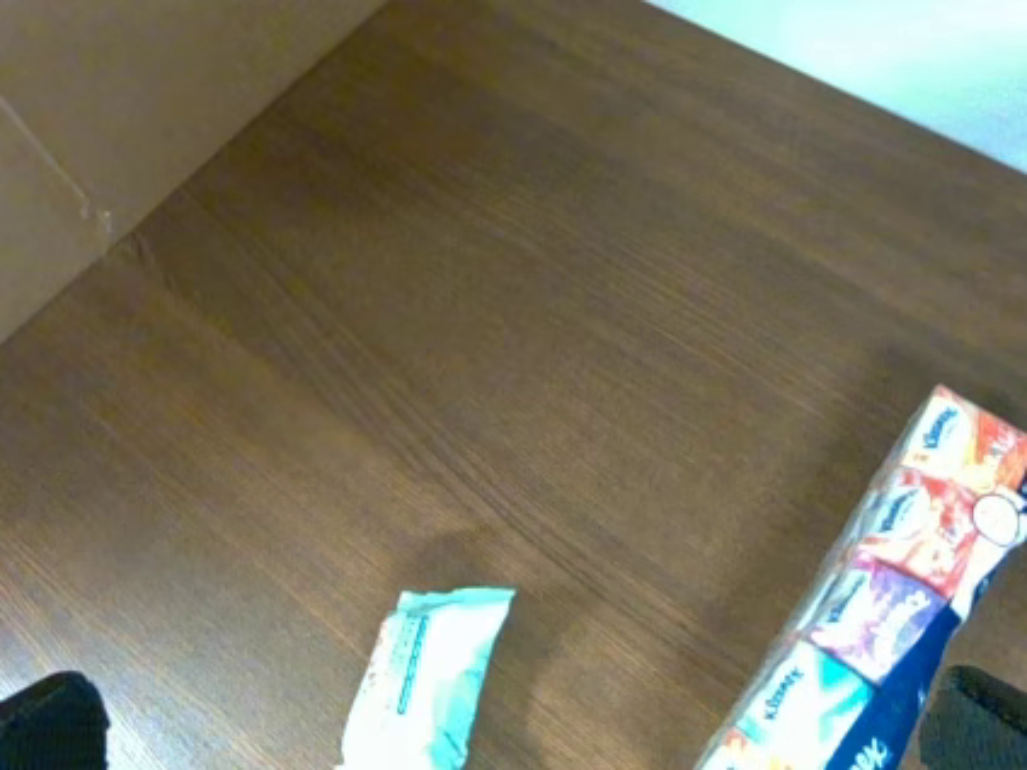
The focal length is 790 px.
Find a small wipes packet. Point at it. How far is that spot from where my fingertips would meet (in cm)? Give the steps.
Where the fingertips would meet: at (536, 716), depth ~ 9.5 cm
Small wipes packet: at (427, 710), depth ~ 38.6 cm
Forward = object depth - fingertip depth = 38.6 - 9.5 = 29.1 cm
Right of the fingertips ~ -5.6 cm
Down from the fingertips ~ 10.0 cm
Total distance = sqrt(forward**2 + right**2 + down**2) = sqrt(29.1**2 + (-5.6)**2 + 10.0**2) = 31.3 cm
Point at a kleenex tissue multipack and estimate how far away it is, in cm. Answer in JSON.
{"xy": [870, 642], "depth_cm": 36.6}
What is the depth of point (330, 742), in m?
0.425
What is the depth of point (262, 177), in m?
0.590
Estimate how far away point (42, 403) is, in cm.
52.5
